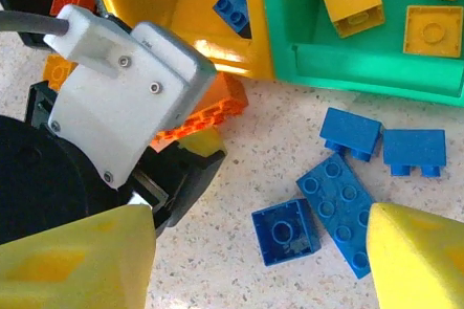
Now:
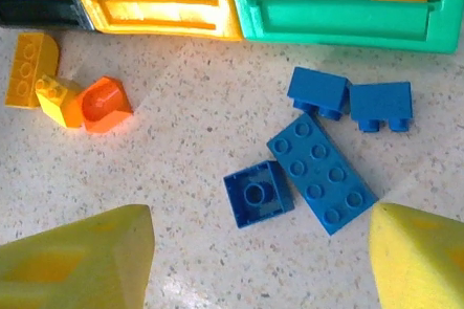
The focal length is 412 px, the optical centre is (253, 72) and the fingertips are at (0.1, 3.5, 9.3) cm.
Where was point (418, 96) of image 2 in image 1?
[449, 142]
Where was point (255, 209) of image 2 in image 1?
[283, 247]
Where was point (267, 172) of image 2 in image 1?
[296, 210]
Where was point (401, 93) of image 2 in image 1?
[435, 141]
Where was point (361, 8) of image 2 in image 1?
[396, 61]
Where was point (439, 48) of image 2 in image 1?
out of view
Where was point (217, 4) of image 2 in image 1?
[251, 45]
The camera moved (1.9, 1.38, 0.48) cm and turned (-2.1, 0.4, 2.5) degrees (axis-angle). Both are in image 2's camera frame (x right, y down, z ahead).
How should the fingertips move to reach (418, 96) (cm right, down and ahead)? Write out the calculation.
Same point in image 1: (449, 142)
Lens distortion: small
With the camera's turn undone = (449, 142) rotated by (2.1, -0.4, -2.5) degrees = (447, 118)
Parallax in x = 447 - 418 = 29 px
Pixels from centre = 447 - 253 = 194 px
Depth = (focal length * move right - pixels from centre * move ahead) / parallax = (412 * 1.9 - 194 * 0.48) / 29 = (782.8 - 93.12) / 29 = 689.68 / 29 = 23.8 cm
Right of the camera = (x - centre x) * depth / focal length = (418 - 253) * 23.8 / 412 = 9.5 cm
Down from the camera = (y - centre y) * depth / focal length = (96 - 72) * 23.8 / 412 = 1.4 cm
Offset = (right, down, depth) - fingertips = (9.5, 1.4, 23.8) - (0.1, 3.5, 9.3) = (9.4, -2.1, 14.5) cm
Between the fingers? no
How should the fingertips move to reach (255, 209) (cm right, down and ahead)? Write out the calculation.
Same point in image 1: (283, 247)
Lens distortion: small
With the camera's turn undone = (283, 247) rotated by (2.1, -0.4, -2.5) degrees = (287, 228)
Parallax in x = 287 - 255 = 32 px
Pixels from centre = 287 - 253 = 34 px
Depth = (focal length * move right - pixels from centre * move ahead) / parallax = (412 * 1.9 - 34 * 0.48) / 32 = (782.8 - 16.32) / 32 = 766.48 / 32 = 24.0 cm
Right of the camera = (x - centre x) * depth / focal length = (255 - 253) * 24.0 / 412 = 0.1 cm
Down from the camera = (y - centre y) * depth / focal length = (209 - 72) * 24.0 / 412 = 8.0 cm
Offset = (right, down, depth) - fingertips = (0.1, 8.0, 24.0) - (0.1, 3.5, 9.3) = (0.0, 4.5, 14.7) cm
Between the fingers? no
